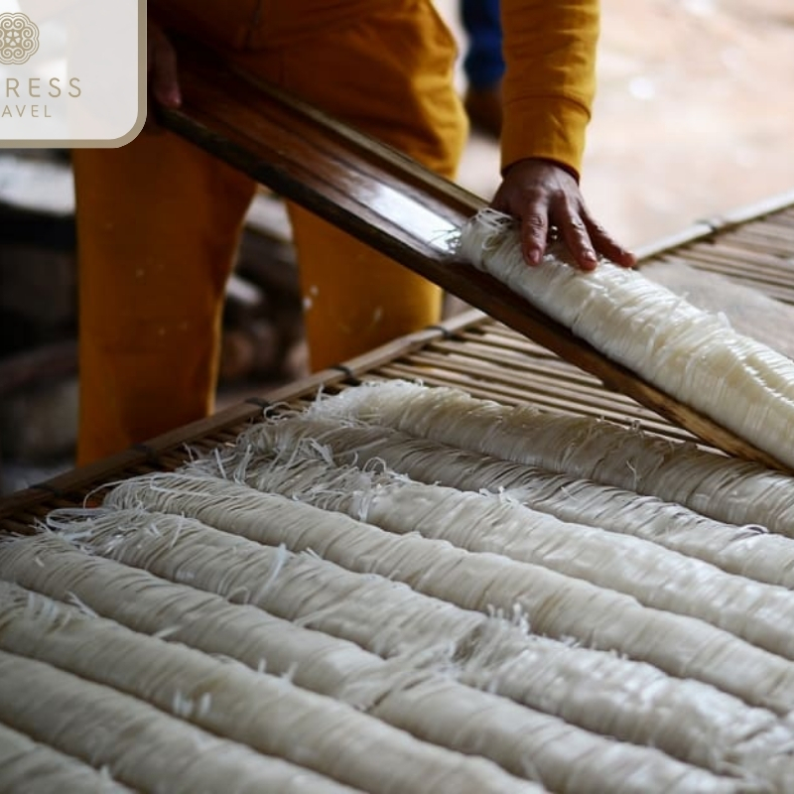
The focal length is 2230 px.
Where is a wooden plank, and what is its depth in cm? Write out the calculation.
Pixel: (384, 209)
Edges: (180, 66), (780, 466)
Apparent span = sqrt((780 - 180)^2 + (466 - 66)^2) = 721 px
True span ≈ 62.0 cm
Depth = focal length * true span / apparent span = 2230 * 62.0 / 721 = 191.8 cm
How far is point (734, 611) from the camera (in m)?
1.53
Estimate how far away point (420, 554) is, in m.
1.61
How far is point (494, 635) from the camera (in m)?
1.52
